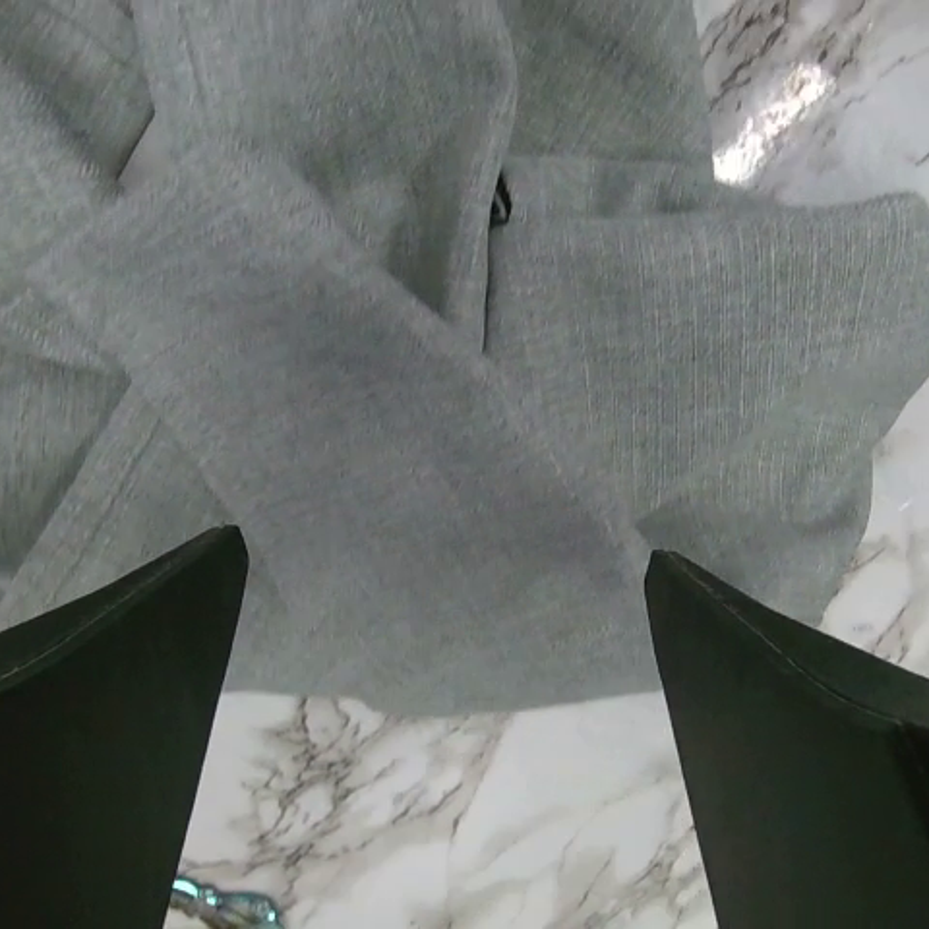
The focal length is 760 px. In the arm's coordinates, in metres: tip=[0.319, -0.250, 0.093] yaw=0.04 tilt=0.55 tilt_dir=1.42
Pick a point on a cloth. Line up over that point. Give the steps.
Cloth: pixel (453, 420)
Where the gripper would land: (429, 519)
Error right in the picture ≈ 0.006 m
Error up in the picture ≈ 0.025 m
Picture right, in the arm's axes = (cos(yaw), sin(yaw)) = (cos(0.04), sin(0.04)) = (0.999, 0.040)
Picture up, in the arm's axes = (-sin(yaw), cos(yaw)) = (-0.040, 0.999)
Move = error right × picture right + error up × picture up = 0.006 × (0.999, 0.040) + 0.025 × (-0.040, 0.999) = (0.005, 0.025) m
Goal = tip + move = (0.319, -0.250) + (0.005, 0.025) = (0.324, -0.225) m
Distance to move = √(0.005² + 0.025²) = 0.025 m
Lined up already (within 0.02 m)? 0.025 ≥ 0.02, so no
